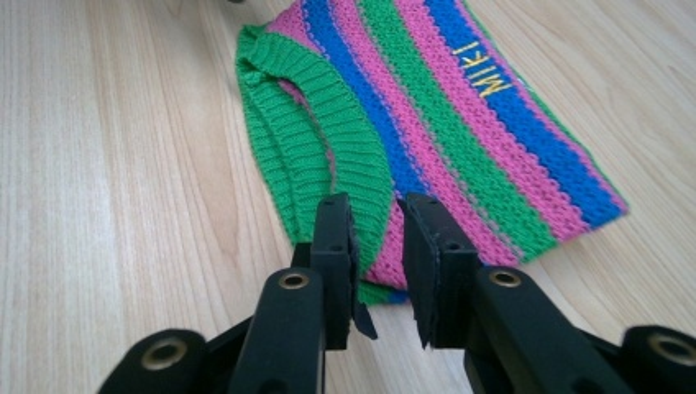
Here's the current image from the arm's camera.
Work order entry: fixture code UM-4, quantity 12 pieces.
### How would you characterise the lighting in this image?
The scene is brightly and fairly evenly lit.

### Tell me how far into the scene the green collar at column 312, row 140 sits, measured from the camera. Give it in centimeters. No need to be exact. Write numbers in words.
sixteen centimetres

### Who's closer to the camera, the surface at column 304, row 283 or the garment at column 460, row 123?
the surface at column 304, row 283

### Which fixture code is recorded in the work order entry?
UM-4

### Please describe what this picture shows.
A striped knitted garment in pink, blue and green, bearing yellow lettering, lies on a light wood-grain surface in front of a two-fingered gripper.

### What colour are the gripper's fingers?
Black

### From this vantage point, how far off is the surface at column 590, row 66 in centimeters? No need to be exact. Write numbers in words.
twenty-three centimetres

